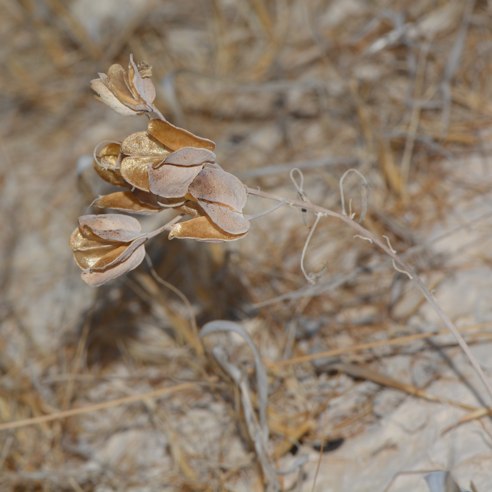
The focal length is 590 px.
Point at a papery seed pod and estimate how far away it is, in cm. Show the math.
Position in the image: (164, 158)
Opposite edges: (121, 163), (213, 154)
Size in the image = sqrt((213 - 121)**2 + (163 - 154)**2) = 92 px
Actual size ~ 1.5 cm
Distance = focal length * actual size / size in the image = 590 * 1.5 / 92 = 9.6 cm
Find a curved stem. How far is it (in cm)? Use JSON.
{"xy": [163, 227], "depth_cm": 9.6}
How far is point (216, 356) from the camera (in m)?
0.13
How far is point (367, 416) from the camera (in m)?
0.14
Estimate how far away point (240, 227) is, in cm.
9.5
